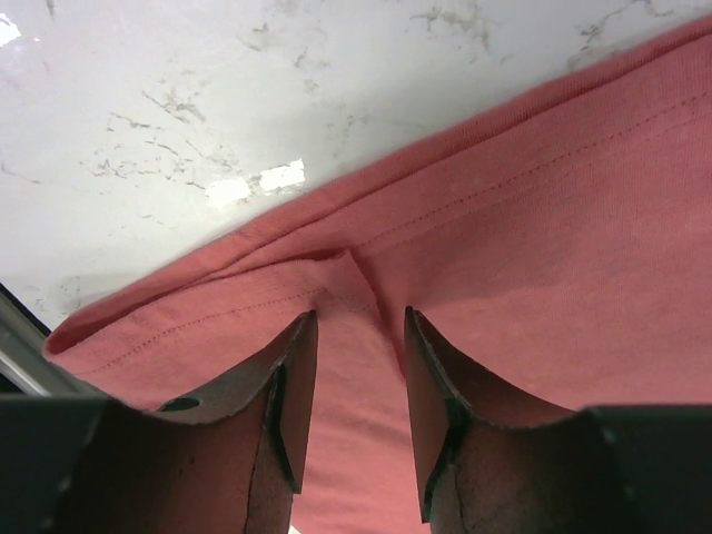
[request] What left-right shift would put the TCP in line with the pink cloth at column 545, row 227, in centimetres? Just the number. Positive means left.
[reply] -5.8
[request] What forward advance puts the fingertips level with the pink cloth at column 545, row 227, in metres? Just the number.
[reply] 0.013
